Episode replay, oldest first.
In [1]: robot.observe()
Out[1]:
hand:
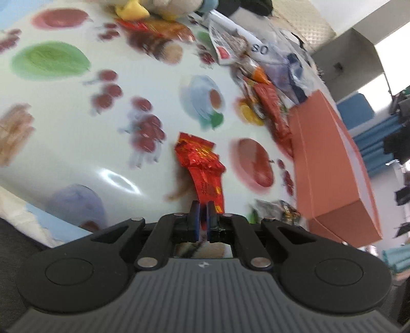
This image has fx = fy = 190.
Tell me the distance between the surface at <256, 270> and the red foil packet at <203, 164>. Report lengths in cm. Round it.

13 centimeters

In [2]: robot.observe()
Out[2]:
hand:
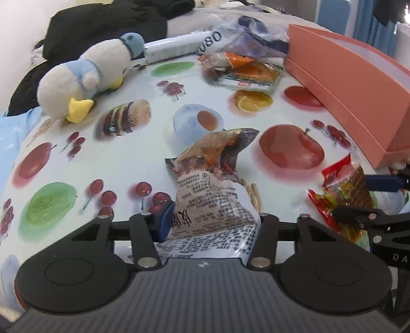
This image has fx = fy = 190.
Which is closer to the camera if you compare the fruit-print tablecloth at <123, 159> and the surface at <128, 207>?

the surface at <128, 207>

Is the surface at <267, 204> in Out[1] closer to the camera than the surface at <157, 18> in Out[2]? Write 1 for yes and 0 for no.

1

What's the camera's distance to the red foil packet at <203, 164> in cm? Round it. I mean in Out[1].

18 centimeters

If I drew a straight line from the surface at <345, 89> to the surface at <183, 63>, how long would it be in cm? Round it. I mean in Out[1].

206 centimeters

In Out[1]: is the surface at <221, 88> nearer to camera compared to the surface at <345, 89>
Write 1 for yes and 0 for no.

1

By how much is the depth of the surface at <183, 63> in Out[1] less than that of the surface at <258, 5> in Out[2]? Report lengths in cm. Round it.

89 centimeters

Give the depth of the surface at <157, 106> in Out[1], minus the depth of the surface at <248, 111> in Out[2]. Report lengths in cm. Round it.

-6 centimeters

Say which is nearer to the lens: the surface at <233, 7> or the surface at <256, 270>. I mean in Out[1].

the surface at <256, 270>

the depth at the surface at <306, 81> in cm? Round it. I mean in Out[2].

32 centimeters

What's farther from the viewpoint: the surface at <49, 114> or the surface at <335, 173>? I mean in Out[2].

the surface at <49, 114>

